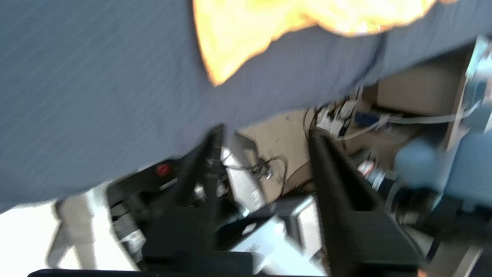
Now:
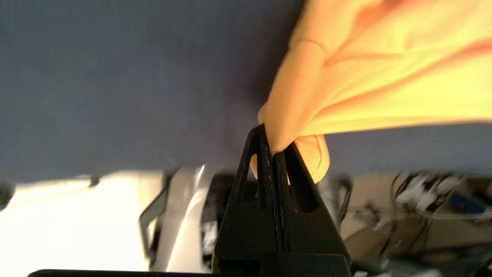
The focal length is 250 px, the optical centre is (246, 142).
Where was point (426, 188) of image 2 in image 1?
[331, 118]
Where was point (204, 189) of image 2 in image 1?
[102, 205]
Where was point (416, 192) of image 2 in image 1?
[325, 124]
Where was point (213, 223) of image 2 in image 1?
[134, 230]
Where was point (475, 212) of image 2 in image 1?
[373, 122]
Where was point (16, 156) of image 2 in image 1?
out of view
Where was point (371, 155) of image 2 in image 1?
[171, 138]
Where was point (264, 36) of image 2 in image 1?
out of view
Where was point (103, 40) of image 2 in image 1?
out of view
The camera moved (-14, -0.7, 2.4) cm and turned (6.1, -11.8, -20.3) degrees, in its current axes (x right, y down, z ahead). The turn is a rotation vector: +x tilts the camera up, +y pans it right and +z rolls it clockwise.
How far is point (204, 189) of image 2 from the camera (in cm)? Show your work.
Match in image 1: (102, 205)
Lens distortion: small
Without the rotation = (102, 205) rotated by (-6.1, 11.8, 20.3) degrees = (145, 184)
Shift in x = 145 - 204 = -59 px
Pixels from centre = 145 - 246 = -101 px
Depth = (focal length × move right - pixels from centre × move ahead) / shift = (250 × (-14) - (-101) × 2.4) / (-59) = (-3500 - (-242.4)) / (-59) = -3257.6 / (-59) = 55.2 cm
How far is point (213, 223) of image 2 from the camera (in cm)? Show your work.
Match in image 1: (134, 230)
Lens distortion: small
Without the rotation = (134, 230) rotated by (-6.1, 11.8, 20.3) degrees = (161, 218)
Shift in x = 161 - 213 = -52 px
Pixels from centre = 161 - 246 = -85 px
Depth = (focal length × move right - pixels from centre × move ahead) / shift = (250 × (-14) - (-85) × 2.4) / (-52) = (-3500 - (-204)) / (-52) = -3296 / (-52) = 63.4 cm
